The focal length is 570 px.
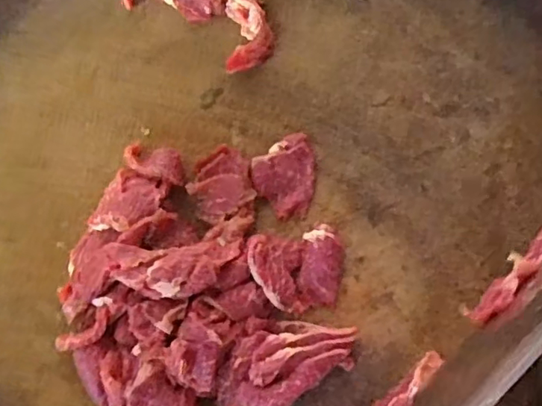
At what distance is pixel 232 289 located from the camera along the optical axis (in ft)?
1.030

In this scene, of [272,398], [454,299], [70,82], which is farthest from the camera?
[70,82]

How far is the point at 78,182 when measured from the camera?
1.146 feet

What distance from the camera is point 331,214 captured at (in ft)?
1.128

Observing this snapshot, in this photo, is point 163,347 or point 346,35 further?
point 346,35

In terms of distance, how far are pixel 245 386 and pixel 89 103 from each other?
201mm

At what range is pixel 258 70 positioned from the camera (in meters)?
0.363

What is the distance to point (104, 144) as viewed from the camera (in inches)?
14.09

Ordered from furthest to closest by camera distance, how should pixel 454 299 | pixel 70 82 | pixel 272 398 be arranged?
pixel 70 82
pixel 454 299
pixel 272 398

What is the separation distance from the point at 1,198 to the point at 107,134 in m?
0.073

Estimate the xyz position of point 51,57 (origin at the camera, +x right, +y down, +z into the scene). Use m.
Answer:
(-0.142, -0.094, 0.366)

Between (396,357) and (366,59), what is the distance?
0.604ft

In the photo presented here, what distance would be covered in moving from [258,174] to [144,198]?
6.9 cm

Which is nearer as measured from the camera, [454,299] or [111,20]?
[454,299]

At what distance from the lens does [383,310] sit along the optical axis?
0.330 m

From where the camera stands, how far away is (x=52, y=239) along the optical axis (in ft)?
1.118

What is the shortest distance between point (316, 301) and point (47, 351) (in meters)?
0.157

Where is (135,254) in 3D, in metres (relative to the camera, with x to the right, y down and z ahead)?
(-0.072, 0.027, 0.303)

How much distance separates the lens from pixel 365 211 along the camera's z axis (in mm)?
344

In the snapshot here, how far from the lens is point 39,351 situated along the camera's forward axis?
32.5cm

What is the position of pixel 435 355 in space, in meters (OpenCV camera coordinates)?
(0.091, 0.084, 0.313)

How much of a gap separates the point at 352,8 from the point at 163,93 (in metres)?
0.134
